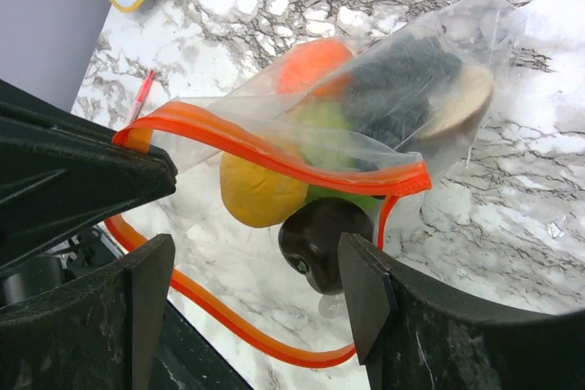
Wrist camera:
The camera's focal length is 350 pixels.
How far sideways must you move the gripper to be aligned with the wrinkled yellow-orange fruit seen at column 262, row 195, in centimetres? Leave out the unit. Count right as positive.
+0.1
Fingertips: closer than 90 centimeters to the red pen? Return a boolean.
True
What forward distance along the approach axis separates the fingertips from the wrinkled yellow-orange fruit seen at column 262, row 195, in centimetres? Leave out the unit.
5.0
